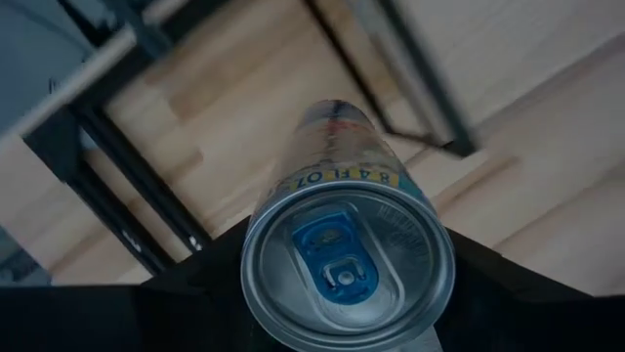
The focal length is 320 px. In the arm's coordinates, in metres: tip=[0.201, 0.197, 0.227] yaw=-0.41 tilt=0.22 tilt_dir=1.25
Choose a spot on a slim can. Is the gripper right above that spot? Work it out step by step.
Slim can: pixel (344, 248)
Where the gripper would land: (343, 234)
Offset right in the picture ≈ -0.002 m
Offset up in the picture ≈ 0.007 m (measured parallel to the ground, though from here the point appears below the landing spot)
Picture right, in the arm's axes = (cos(yaw), sin(yaw)) = (cos(-0.41), sin(-0.41)) = (0.917, -0.399)
Picture up, in the arm's axes = (-sin(yaw), cos(yaw)) = (0.399, 0.917)
Move = offset right · picture right + offset up · picture up = -0.002 · (0.917, -0.399) + 0.007 · (0.399, 0.917) = (0.001, 0.007) m
Target = tip + move = (0.201, 0.197) + (0.001, 0.007) = (0.202, 0.204) m
Distance to move = √(0.001² + 0.007²) = 0.007 m
Lined up (within 0.02 m)? 0.007 < 0.02, so yes
